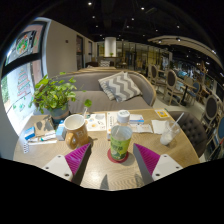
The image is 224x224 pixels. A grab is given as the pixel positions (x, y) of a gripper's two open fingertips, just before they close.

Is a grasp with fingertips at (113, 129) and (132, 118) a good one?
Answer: Yes

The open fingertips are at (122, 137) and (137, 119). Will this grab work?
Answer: No

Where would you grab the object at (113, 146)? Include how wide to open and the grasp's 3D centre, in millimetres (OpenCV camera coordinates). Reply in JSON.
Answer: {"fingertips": [[112, 124], [132, 126]], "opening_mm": 52, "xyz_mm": [25, 35, 215]}

